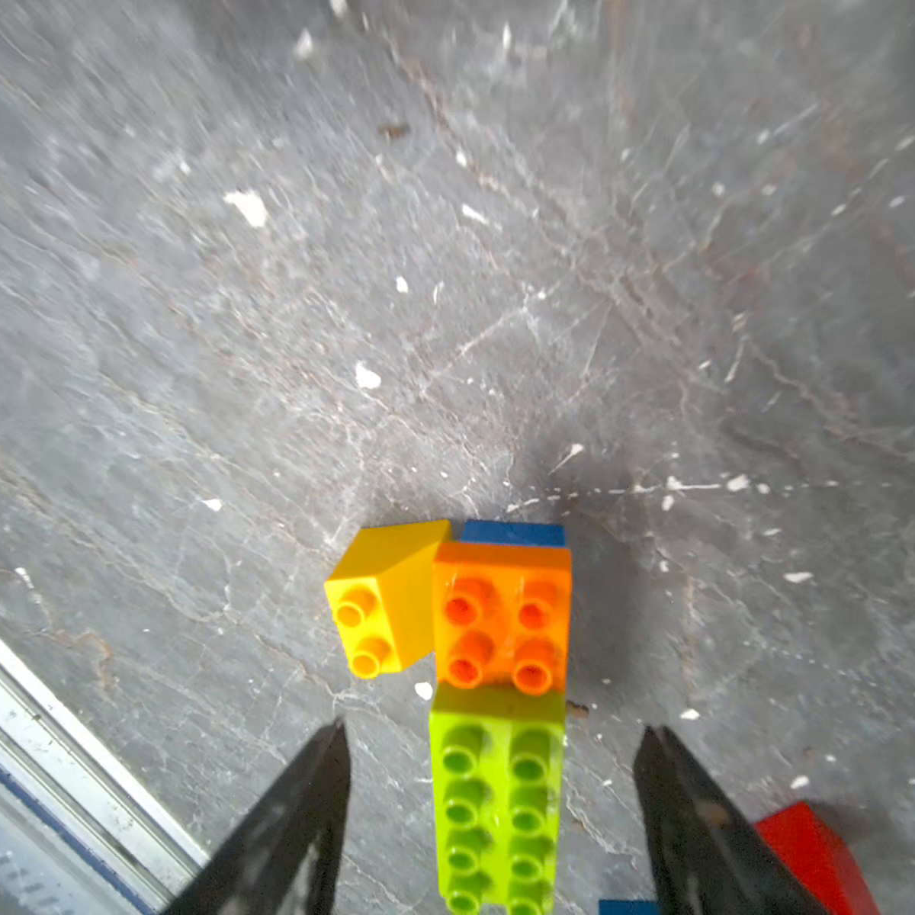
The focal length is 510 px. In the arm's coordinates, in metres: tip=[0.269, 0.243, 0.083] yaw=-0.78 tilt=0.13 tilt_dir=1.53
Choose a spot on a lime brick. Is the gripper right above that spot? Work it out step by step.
Lime brick: pixel (496, 801)
Going straight down, the gripper lands at: (514, 651)
Offset right in the picture ≈ -0.003 m
Offset up in the picture ≈ -0.037 m
Picture right, in the arm's axes = (cos(yaw), sin(yaw)) = (cos(-0.78), sin(-0.78)) = (0.711, -0.703)
Picture up, in the arm's axes = (-sin(yaw), cos(yaw)) = (0.703, 0.711)
Move = offset right × picture right + offset up × picture up = -0.003 × (0.711, -0.703) + (-0.037) × (0.703, 0.711) = (-0.028, -0.024) m
New position = tip + move = (0.269, 0.243) + (-0.028, -0.024) = (0.241, 0.219) m
Length of the move = √((-0.028)² + (-0.024)²) = 0.037 m
Lined up (within 0.02 m)? 0.037 ≥ 0.02, so no
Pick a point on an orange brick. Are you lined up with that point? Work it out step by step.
Orange brick: pixel (500, 623)
Going straight down, the gripper lands at: (514, 651)
Offset right in the picture ≈ -0.004 m
Offset up in the picture ≈ 0.006 m
Picture right, in the arm's axes = (cos(yaw), sin(yaw)) = (cos(-0.78), sin(-0.78)) = (0.711, -0.703)
Picture up, in the arm's axes = (-sin(yaw), cos(yaw)) = (0.703, 0.711)
Move = offset right × picture right + offset up × picture up = -0.004 × (0.711, -0.703) + 0.006 × (0.703, 0.711) = (0.001, 0.007) m
New position = tip + move = (0.269, 0.243) + (0.001, 0.007) = (0.270, 0.250) m
Length of the move = √(0.001² + 0.007²) = 0.007 m
Lined up (within 0.02 m)? 0.007 < 0.02, so yes
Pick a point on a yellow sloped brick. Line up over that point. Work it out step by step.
Yellow sloped brick: pixel (388, 595)
Going straight down, the gripper lands at: (514, 651)
Offset right in the picture ≈ -0.038 m
Offset up in the picture ≈ -0.005 m, after correcting for the viewing angle (in raw pixels, the point is above the landing spot)
Picture right, in the arm's axes = (cos(yaw), sin(yaw)) = (cos(-0.78), sin(-0.78)) = (0.711, -0.703)
Picture up, in the arm's axes = (-sin(yaw), cos(yaw)) = (0.703, 0.711)
Move = offset right × picture right + offset up × picture up = -0.038 × (0.711, -0.703) + (-0.005) × (0.703, 0.711) = (-0.031, 0.023) m
New position = tip + move = (0.269, 0.243) + (-0.031, 0.023) = (0.238, 0.266) m
Length of the move = √((-0.031)² + 0.023²) = 0.039 m
Lined up already (within 0.02 m)? 0.039 ≥ 0.02, so no
